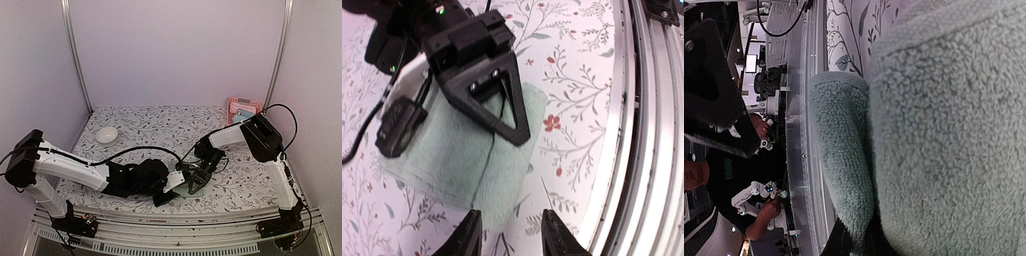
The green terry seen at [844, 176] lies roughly 3.8 centimetres from the fingertips.
